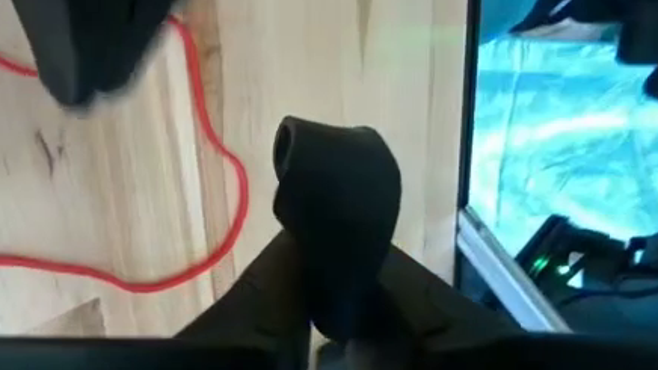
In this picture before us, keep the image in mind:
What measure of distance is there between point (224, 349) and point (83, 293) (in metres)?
0.134

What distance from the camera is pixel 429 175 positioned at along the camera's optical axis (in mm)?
329

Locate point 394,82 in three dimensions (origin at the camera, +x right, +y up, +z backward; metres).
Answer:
(0.035, 0.056, -0.270)

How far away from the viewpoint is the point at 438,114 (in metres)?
0.323

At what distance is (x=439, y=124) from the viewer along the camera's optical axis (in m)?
0.326

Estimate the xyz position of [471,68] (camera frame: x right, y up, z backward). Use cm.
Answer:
(9.8, 8.1, -34.6)

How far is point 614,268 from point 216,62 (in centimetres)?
54.9

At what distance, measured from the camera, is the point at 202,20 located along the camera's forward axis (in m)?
0.161

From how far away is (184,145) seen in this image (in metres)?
0.167

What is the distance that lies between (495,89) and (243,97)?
25.5 centimetres

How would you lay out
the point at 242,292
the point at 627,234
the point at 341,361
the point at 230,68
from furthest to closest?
the point at 627,234
the point at 341,361
the point at 230,68
the point at 242,292

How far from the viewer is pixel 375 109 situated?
25.9 centimetres

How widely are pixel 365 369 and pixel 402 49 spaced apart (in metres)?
0.218

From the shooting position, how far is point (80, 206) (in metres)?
0.140

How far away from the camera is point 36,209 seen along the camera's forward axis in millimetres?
130

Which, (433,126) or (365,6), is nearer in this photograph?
(365,6)

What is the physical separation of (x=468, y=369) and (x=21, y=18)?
7.6 centimetres

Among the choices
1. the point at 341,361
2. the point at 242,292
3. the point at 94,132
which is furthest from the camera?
the point at 341,361

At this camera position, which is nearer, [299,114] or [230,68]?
[230,68]

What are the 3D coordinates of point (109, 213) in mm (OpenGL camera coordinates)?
(-69, -9, -149)

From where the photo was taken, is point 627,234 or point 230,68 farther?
point 627,234

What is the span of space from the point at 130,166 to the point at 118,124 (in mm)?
14

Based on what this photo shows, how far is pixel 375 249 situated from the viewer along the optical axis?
7.8cm
